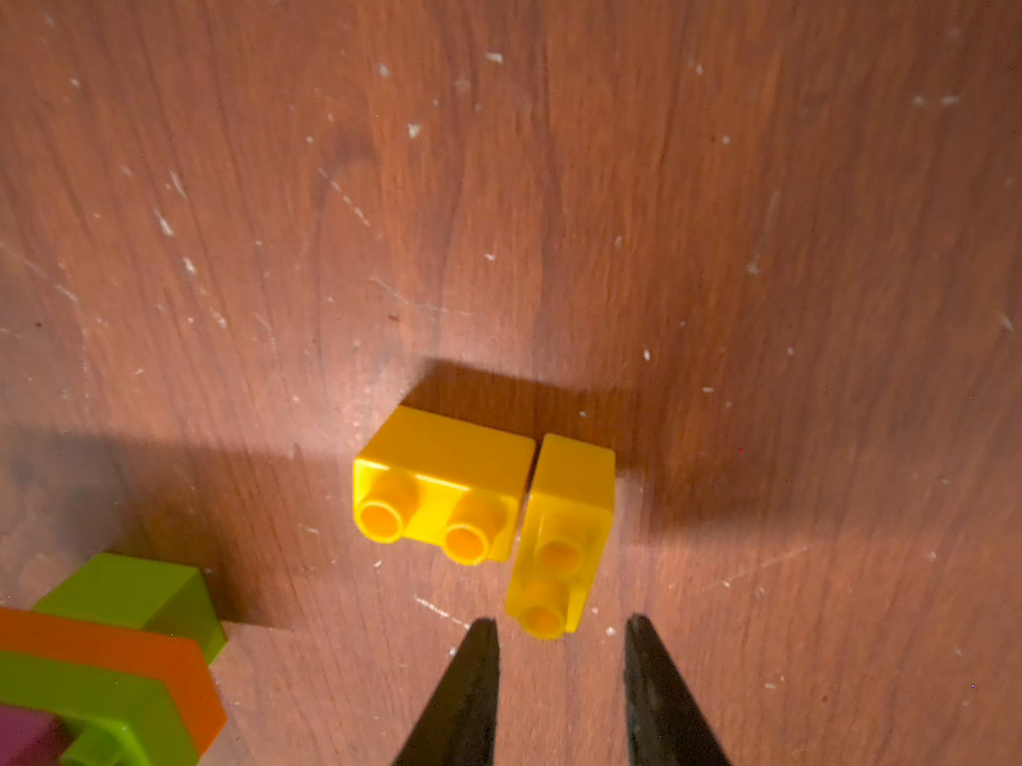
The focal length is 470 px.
### If each half of the frame held a separate inventory, which half's inventory, right or left, would be missing the green toy block at x=147, y=595?
a: left b: right
b

### The arm must reach the yellow lego brick at x=437, y=471, starting from the green toy block at x=147, y=595; which direction across the image is that, left or right?
a: right b: left
a

